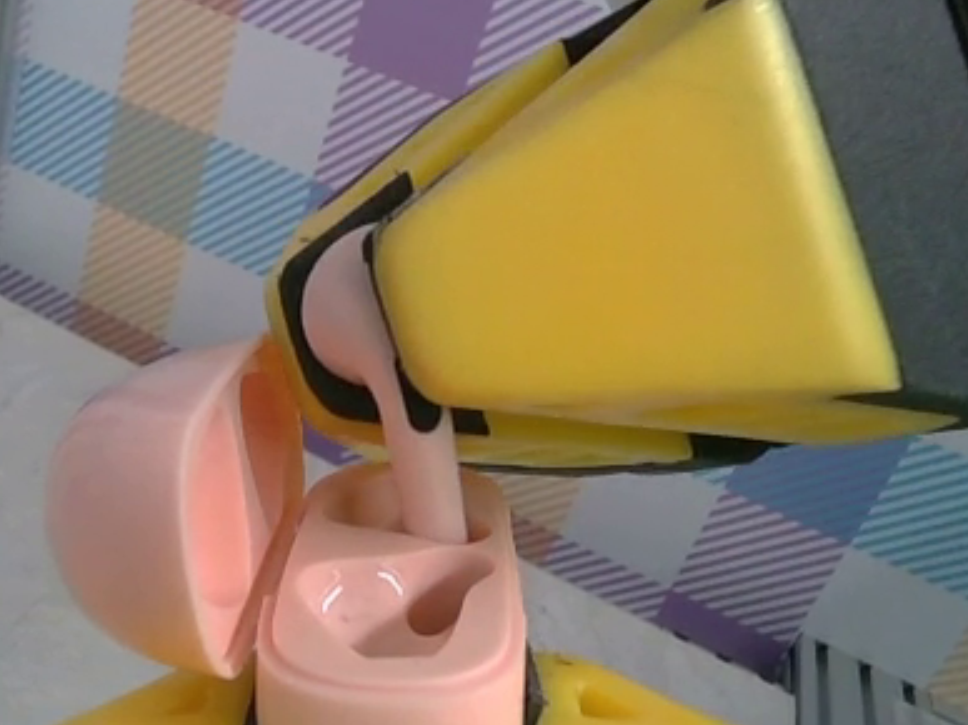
Operator: What distance is the lid from the camera at?
Robot: 3 in
